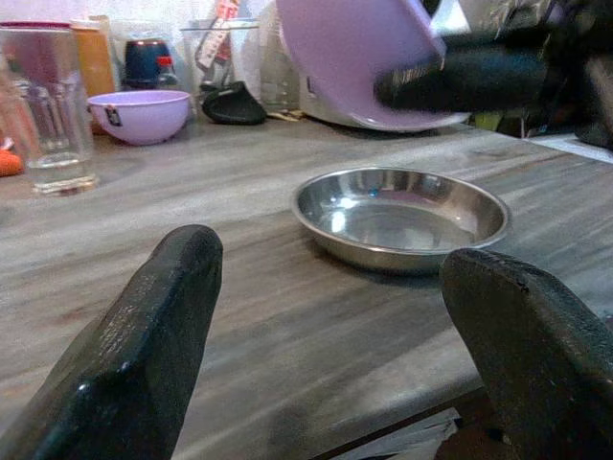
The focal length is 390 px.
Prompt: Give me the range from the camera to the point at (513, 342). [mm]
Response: 73 millimeters

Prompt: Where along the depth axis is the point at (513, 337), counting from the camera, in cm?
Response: 7.3 centimeters

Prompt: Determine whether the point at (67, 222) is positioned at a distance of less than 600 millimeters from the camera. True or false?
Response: True

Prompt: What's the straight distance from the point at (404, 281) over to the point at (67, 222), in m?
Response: 0.283 meters

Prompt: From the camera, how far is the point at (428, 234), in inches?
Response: 11.7 inches

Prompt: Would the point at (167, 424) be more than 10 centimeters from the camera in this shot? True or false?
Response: False

